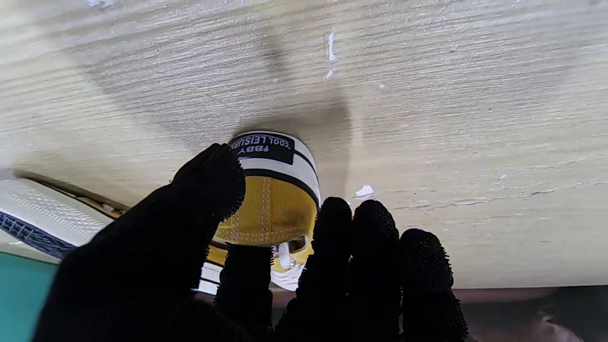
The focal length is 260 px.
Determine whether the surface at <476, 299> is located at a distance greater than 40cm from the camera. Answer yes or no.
yes
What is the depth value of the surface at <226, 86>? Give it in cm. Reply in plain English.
The surface at <226, 86> sits 12.9cm from the camera.
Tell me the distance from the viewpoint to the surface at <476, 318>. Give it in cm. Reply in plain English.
Relative to the camera, the surface at <476, 318> sits at a depth of 47.3cm.
